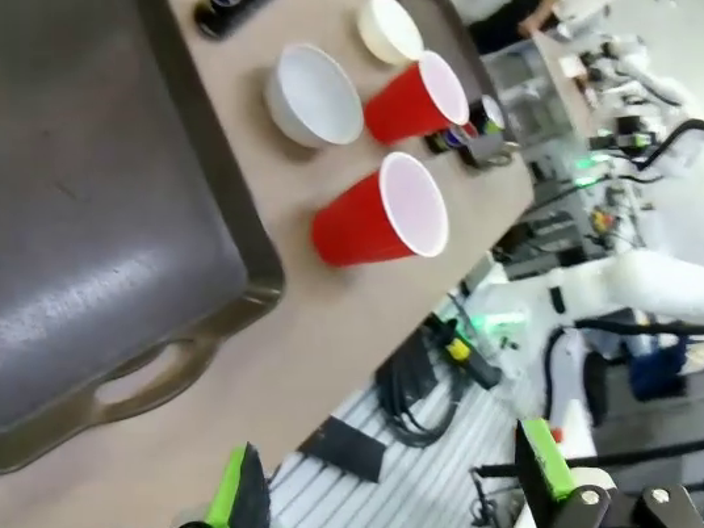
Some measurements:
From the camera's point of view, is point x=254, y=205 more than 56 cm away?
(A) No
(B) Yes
A
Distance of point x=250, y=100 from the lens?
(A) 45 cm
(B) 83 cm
A
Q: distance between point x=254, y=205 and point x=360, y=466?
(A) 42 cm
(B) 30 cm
A
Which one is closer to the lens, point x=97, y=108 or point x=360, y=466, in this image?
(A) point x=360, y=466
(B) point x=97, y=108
B
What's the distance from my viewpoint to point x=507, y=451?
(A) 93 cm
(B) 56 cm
A
